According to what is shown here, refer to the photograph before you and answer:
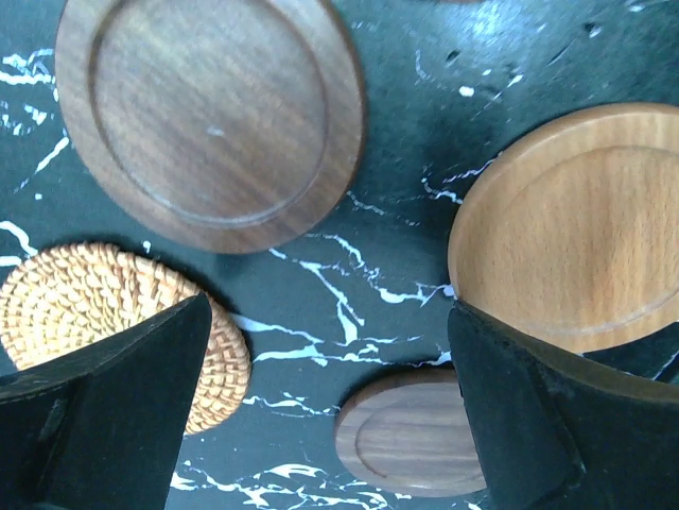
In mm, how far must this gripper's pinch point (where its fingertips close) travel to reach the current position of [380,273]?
23

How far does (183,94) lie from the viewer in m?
0.115

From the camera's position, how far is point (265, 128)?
119 mm

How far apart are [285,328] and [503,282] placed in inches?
3.30

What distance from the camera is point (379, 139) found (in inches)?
4.93

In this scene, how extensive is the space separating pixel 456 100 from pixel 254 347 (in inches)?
4.77

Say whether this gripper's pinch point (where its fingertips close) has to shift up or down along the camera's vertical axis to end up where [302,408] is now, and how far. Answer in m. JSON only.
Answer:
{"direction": "down", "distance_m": 0.051}

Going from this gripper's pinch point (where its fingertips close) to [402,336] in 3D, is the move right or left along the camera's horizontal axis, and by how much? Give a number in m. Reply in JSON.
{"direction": "right", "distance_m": 0.030}

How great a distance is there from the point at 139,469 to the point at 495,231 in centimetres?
11.9

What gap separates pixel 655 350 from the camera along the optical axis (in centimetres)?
16.0

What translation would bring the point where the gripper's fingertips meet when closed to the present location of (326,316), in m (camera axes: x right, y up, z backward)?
(0.000, -0.004, -0.014)

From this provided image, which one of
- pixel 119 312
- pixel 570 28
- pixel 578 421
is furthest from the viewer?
pixel 119 312

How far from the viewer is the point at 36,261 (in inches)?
6.03

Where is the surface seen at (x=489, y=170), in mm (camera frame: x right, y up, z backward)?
(48, 26, -125)

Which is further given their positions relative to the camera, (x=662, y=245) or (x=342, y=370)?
(x=342, y=370)

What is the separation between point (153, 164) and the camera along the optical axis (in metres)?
0.127

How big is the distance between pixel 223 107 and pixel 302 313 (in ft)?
0.267

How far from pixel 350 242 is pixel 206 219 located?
1.92 inches

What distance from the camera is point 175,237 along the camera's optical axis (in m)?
0.139

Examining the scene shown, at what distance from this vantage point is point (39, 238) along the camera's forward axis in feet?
0.501

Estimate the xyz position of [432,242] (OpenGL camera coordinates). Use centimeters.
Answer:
(3.4, 0.5, -14.2)

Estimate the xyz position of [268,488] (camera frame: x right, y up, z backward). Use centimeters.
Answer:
(-3.5, -12.9, -23.2)

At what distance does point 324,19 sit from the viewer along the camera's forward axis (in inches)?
4.04

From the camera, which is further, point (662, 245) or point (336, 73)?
point (662, 245)

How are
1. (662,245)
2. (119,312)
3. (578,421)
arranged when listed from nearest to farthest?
1. (578,421)
2. (662,245)
3. (119,312)

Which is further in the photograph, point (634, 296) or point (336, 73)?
point (634, 296)

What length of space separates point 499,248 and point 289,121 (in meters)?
0.078
